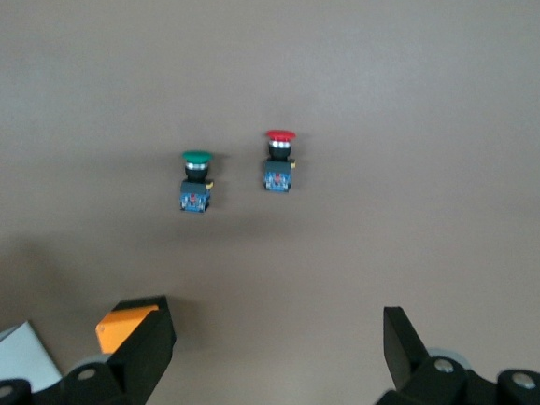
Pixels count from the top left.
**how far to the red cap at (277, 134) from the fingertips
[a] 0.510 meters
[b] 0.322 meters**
b

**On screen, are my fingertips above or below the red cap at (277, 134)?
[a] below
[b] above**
a

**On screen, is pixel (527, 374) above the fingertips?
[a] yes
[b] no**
b

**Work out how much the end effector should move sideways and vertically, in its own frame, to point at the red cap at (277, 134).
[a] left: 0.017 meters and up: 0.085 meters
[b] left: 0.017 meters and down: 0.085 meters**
a

